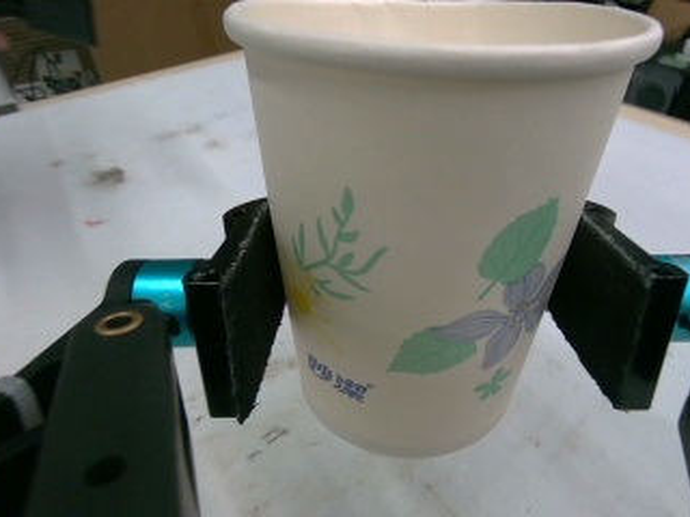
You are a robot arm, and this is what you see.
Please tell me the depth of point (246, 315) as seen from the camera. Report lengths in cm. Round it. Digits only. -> 8
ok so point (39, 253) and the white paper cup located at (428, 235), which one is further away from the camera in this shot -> point (39, 253)
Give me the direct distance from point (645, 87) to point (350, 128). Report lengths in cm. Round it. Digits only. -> 158
